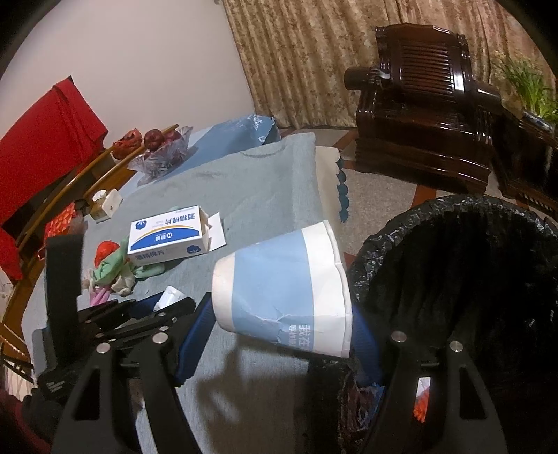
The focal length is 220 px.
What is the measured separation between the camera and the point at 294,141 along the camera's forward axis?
0.35 metres

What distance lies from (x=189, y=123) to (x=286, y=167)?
1.92m

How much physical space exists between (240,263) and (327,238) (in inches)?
1.93

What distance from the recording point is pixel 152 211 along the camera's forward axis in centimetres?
40.9

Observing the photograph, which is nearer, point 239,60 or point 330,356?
point 330,356

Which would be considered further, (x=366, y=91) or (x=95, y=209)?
(x=366, y=91)

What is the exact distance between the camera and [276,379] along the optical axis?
134mm

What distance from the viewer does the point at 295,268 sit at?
0.348 feet

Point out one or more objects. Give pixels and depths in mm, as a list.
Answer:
- crumpled blue-and-white paper cup (279, 279): 105 mm
- black-lined bin (453, 279): 202 mm

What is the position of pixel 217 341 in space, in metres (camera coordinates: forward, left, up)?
(0.171, 0.055, -0.093)

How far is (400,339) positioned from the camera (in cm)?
6.8

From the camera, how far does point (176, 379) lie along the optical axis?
5.8cm

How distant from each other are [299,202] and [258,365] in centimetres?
17.0

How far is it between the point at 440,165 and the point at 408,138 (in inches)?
8.60

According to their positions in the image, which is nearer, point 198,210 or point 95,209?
point 198,210

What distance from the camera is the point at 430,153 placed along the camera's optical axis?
81.9 centimetres

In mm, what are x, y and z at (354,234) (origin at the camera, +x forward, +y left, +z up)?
(877, -321, 15)

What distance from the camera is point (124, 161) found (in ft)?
3.44
